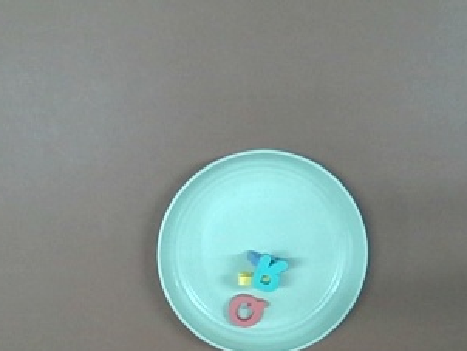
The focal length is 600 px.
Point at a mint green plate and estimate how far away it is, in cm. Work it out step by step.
Pixel: (271, 201)
Endpoints: (158, 253), (367, 253)
Apparent span = 367 - 158 = 209 px
Physical span ≈ 19.9 cm
Depth = focal length · physical span / apparent span = 600 · 19.9 / 209 = 57.1 cm
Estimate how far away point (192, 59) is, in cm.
56.7
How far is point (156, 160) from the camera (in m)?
0.584
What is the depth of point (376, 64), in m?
0.563
